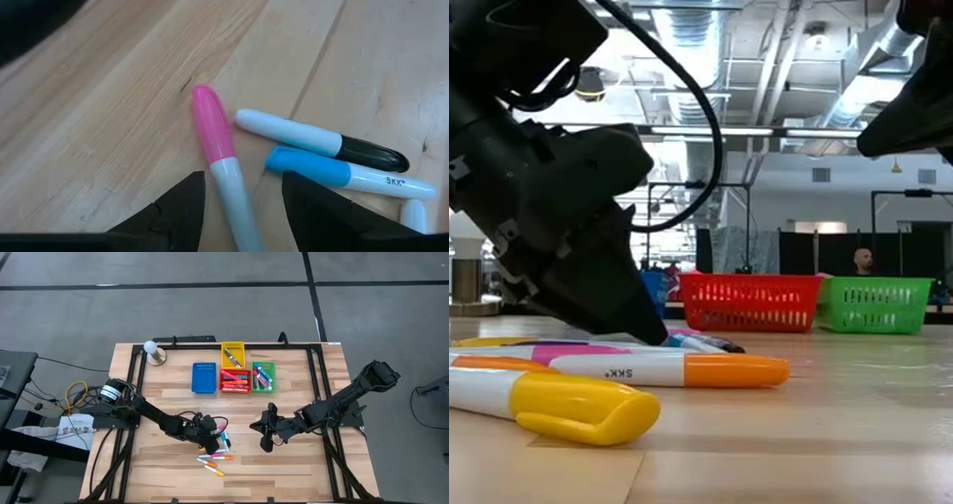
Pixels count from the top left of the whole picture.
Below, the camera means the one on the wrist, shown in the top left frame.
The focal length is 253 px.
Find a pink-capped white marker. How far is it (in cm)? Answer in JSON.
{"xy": [219, 164], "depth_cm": 9.6}
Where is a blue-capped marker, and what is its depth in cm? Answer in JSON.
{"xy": [345, 173], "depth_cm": 10.2}
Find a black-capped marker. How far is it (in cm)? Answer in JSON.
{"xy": [322, 142], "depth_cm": 10.6}
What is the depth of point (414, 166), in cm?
11.9
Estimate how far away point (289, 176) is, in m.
0.100
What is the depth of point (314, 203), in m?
0.078
